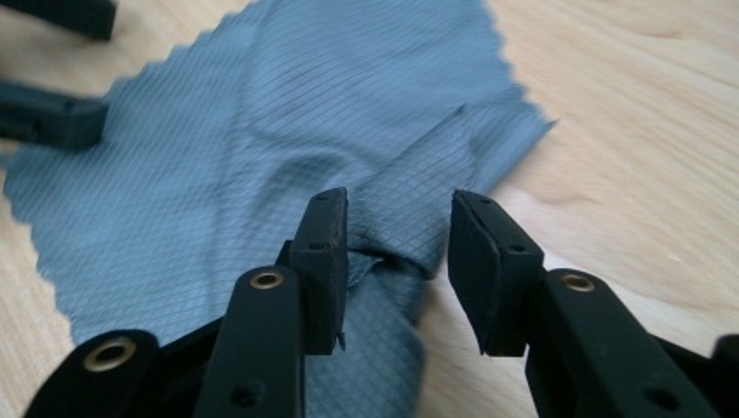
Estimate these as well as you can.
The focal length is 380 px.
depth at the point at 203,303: 116mm
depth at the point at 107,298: 121mm
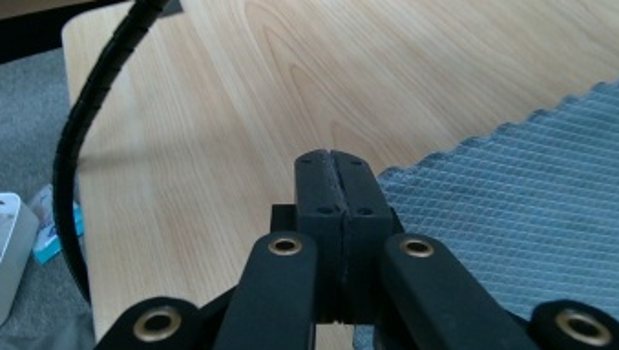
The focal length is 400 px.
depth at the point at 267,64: 260mm
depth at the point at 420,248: 75mm
